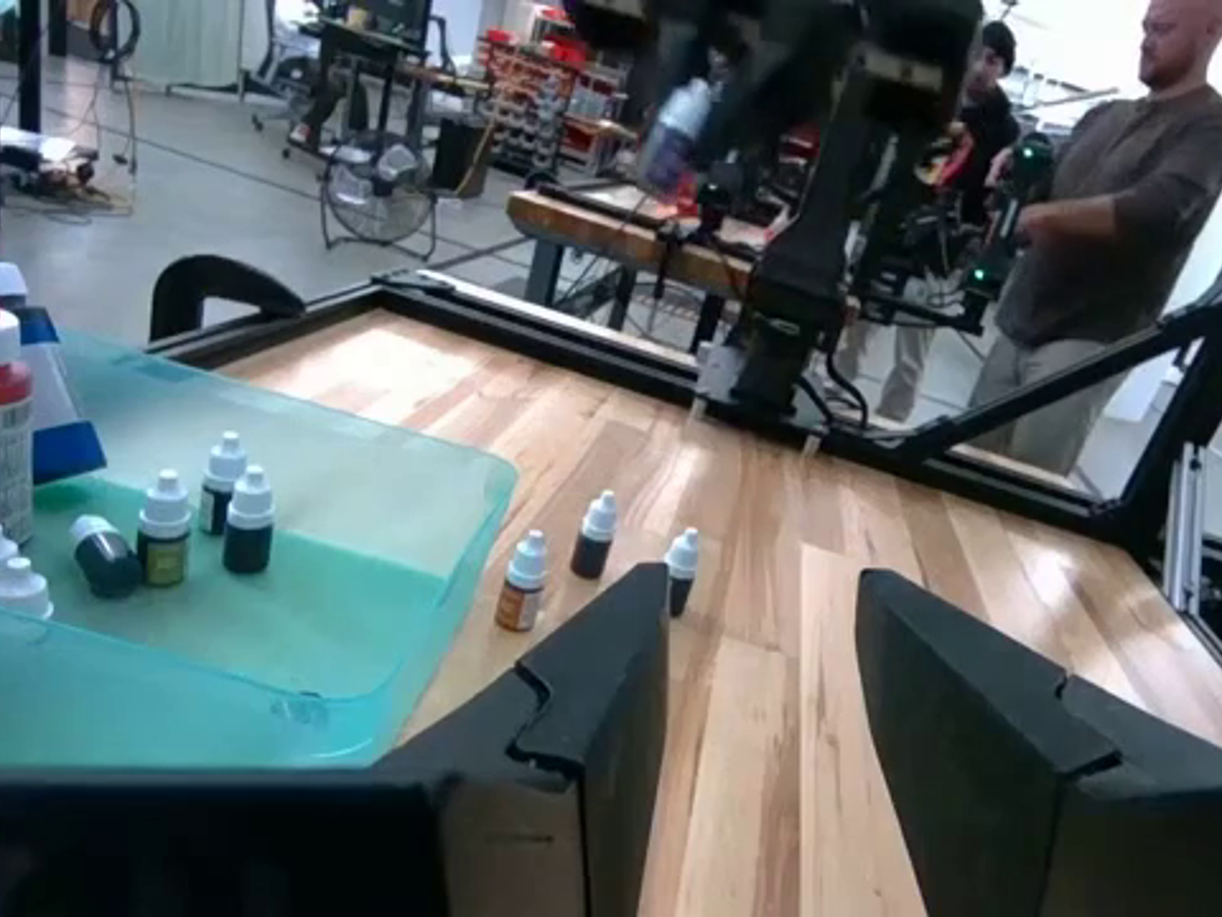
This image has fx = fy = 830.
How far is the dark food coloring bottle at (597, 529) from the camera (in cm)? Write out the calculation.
True span ≈ 4.8 cm
Edges: (584, 576), (609, 490)
Span in pixels = √((609 − 584)² + (576 − 490)²) = 90 px
Distance from the camera = focal length × true span ÷ span in pixels = 830 × 4.8 ÷ 90 = 44.3 cm
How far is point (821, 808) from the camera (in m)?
0.34
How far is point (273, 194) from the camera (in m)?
4.32
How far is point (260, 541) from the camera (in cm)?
35.9
